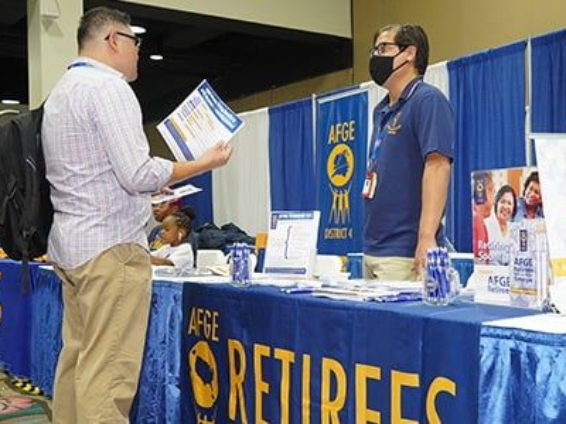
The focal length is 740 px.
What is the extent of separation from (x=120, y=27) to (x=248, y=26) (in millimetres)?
4892

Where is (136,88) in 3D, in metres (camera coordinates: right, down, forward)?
(-2.09, -1.77, 10.58)

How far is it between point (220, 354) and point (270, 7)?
5123 mm

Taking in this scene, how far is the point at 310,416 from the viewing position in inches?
62.4

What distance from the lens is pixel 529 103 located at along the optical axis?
4.53 meters

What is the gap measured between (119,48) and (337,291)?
0.76m

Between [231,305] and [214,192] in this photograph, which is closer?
[231,305]

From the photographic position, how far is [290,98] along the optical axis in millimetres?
7992

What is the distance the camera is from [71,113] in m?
1.63

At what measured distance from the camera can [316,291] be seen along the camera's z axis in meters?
1.66

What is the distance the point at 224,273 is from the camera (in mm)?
2336

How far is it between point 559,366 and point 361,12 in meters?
6.14

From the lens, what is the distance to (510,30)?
5.38 m

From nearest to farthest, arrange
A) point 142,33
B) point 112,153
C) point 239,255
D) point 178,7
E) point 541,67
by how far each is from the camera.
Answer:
point 112,153, point 239,255, point 541,67, point 178,7, point 142,33

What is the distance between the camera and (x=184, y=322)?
208 centimetres

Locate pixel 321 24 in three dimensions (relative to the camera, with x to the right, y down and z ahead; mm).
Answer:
(358, -1727, 6821)

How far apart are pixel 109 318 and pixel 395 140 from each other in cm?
86

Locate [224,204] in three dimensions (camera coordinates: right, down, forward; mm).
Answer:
(-620, -82, 7819)

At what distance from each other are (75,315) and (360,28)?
5598mm

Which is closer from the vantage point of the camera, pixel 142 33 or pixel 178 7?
pixel 178 7

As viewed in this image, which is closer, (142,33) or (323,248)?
(323,248)

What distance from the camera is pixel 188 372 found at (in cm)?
204

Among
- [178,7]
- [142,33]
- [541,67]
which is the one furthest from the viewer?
[142,33]
